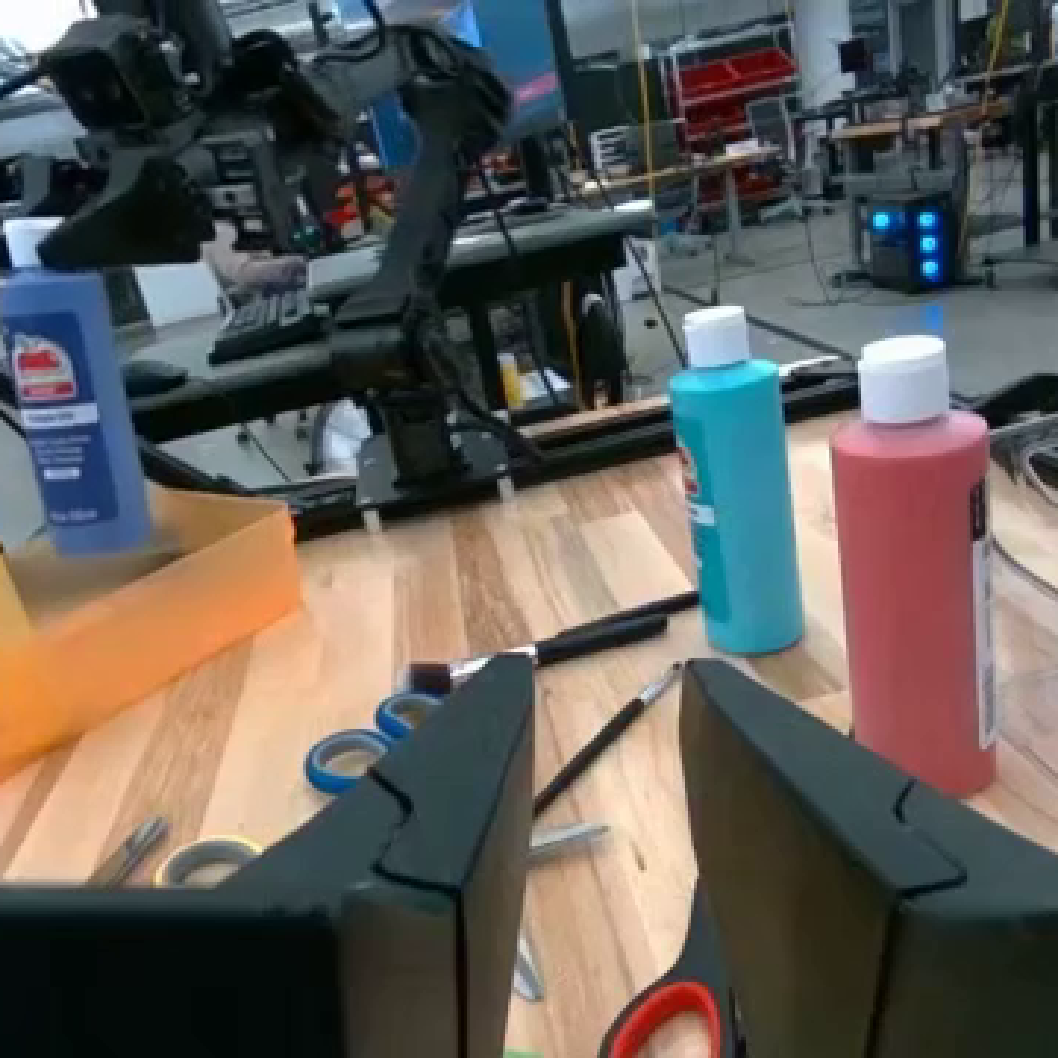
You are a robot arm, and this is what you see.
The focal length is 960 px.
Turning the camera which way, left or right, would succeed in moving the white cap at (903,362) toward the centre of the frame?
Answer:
Right.
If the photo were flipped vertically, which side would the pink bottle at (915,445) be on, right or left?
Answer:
Right.
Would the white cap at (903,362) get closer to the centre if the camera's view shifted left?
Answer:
No.
